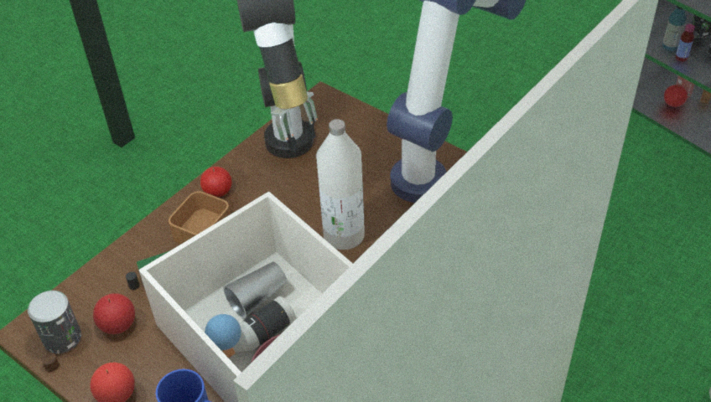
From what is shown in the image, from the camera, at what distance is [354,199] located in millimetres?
1788

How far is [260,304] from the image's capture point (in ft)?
5.739

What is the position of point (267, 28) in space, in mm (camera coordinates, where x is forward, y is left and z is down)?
(1609, 160, -313)

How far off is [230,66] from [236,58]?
5.9cm

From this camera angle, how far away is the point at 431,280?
1.261 m

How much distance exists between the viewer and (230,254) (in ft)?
5.841

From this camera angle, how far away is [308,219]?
194.9cm

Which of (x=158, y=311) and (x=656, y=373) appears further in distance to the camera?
(x=656, y=373)

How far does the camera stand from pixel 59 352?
1713 millimetres

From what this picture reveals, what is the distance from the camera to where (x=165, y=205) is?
1.993m

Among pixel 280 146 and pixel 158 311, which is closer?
pixel 158 311

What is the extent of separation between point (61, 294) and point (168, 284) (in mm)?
199

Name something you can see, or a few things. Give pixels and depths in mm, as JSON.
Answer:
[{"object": "cup", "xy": [254, 288], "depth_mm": 1731}, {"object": "can", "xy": [54, 322], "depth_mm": 1652}]

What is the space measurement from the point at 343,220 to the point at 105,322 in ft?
1.661

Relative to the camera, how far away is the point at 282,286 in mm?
1780

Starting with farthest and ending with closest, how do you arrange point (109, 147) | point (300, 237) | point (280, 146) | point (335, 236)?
point (109, 147) > point (280, 146) > point (335, 236) > point (300, 237)

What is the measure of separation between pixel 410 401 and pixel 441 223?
0.369 meters

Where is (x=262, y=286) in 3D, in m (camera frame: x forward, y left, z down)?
(1.740, 0.181, 0.166)
